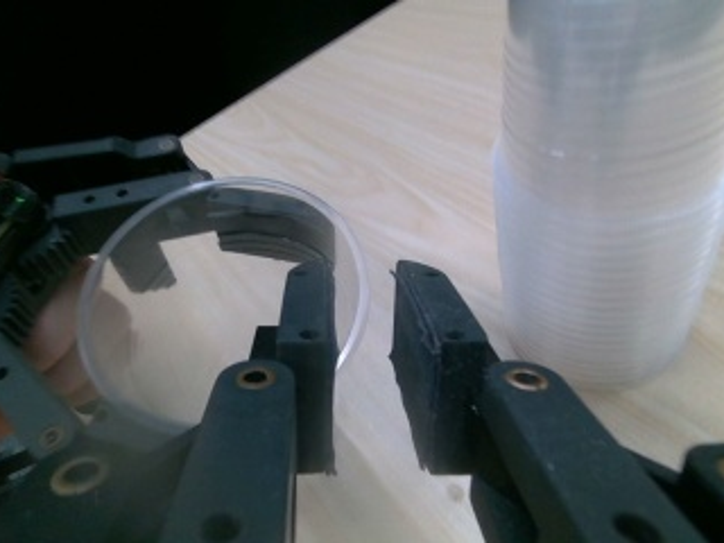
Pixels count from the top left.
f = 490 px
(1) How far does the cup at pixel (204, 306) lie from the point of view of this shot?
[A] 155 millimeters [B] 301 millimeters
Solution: B
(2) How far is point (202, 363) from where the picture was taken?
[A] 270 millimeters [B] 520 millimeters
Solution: A
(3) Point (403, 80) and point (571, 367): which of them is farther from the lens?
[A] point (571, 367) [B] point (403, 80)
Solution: B
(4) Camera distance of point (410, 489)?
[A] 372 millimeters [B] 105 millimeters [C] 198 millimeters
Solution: C
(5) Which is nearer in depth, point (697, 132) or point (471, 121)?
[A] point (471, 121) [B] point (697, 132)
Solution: B
